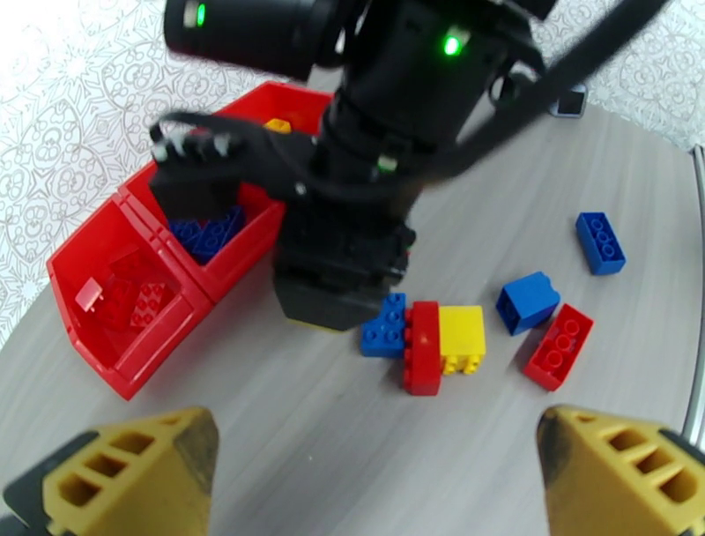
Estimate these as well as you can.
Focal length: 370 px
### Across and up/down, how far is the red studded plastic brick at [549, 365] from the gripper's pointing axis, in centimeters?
right by 12.9; down by 9.3

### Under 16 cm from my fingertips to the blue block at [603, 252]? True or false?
false

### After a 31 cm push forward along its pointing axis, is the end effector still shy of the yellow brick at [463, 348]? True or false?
false

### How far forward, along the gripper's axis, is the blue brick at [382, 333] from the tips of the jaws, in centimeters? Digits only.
15.4

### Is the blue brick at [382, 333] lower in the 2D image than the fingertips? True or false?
false

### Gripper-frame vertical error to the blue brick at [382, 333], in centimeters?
down by 8.9

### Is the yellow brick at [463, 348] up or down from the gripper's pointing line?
down

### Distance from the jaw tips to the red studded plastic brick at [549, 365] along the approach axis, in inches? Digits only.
4.5

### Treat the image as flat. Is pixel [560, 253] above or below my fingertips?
above

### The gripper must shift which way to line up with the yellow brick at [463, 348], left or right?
right

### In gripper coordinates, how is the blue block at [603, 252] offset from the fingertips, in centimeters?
right by 21.6; down by 4.5; forward by 20.0

